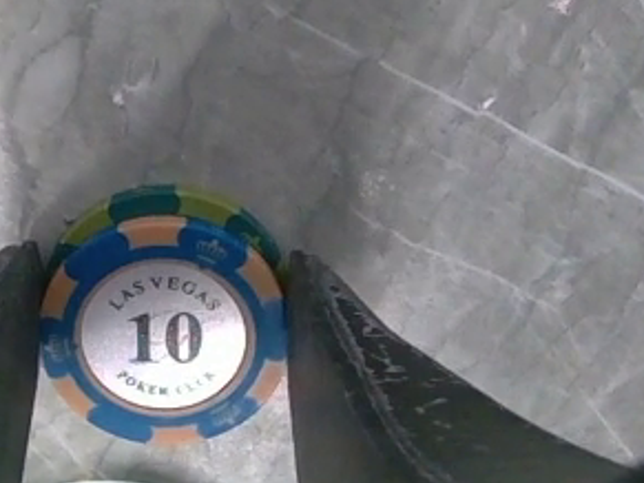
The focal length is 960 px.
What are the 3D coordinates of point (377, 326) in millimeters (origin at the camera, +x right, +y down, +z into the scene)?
(6, 10, 112)

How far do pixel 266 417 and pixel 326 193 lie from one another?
0.041 meters

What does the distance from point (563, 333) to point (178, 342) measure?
6.7 centimetres

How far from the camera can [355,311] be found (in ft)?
0.382

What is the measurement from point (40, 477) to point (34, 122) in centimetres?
5.4

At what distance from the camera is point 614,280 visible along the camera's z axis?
163mm

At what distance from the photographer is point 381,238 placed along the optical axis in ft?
0.508

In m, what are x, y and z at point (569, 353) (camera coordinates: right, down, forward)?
(0.041, 0.018, 0.168)

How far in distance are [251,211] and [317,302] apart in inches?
1.37

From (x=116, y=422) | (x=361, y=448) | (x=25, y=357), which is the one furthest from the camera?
(x=116, y=422)

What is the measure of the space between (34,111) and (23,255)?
0.072ft

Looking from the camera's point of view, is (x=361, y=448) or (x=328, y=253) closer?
(x=361, y=448)

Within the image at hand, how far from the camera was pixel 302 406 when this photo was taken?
88 mm

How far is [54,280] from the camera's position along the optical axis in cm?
12.2

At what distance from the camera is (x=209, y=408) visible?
0.139 meters

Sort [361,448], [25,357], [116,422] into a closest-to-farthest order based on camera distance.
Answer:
[361,448] → [25,357] → [116,422]

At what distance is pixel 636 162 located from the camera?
15.5cm

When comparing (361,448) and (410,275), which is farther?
(410,275)

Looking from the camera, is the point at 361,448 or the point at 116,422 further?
the point at 116,422

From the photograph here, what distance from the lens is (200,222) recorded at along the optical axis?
5.19 inches

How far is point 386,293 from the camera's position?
15.9cm

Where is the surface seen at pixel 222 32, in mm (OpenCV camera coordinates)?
(-15, -31, 138)

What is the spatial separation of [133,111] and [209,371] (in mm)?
40
